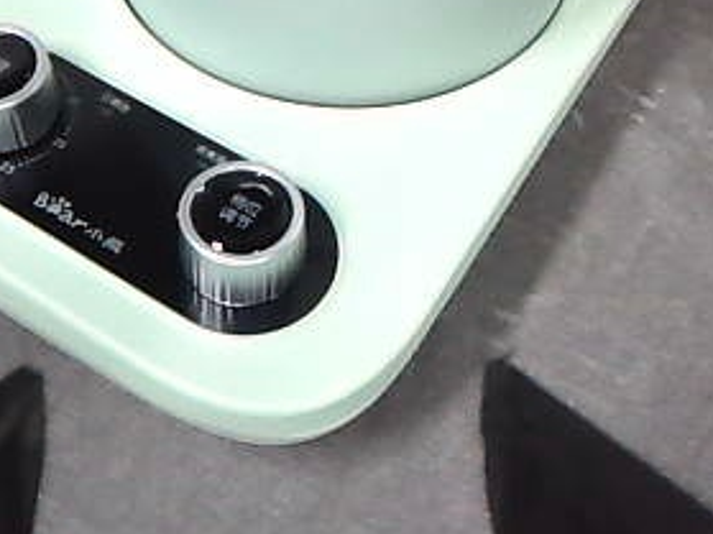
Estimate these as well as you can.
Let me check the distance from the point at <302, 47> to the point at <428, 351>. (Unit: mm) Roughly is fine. approx. 105 millimetres
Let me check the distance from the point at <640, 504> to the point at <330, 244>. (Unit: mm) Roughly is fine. approx. 222 millimetres
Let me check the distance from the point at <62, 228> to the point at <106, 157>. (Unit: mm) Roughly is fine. approx. 26 millimetres
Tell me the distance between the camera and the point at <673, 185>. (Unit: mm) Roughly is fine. approx. 405 millimetres
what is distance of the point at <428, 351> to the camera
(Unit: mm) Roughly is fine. approx. 365 millimetres
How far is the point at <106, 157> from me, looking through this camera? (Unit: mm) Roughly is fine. approx. 321 millimetres
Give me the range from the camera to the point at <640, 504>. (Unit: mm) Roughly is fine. approx. 95 millimetres
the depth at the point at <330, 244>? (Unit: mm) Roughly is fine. approx. 314 millimetres
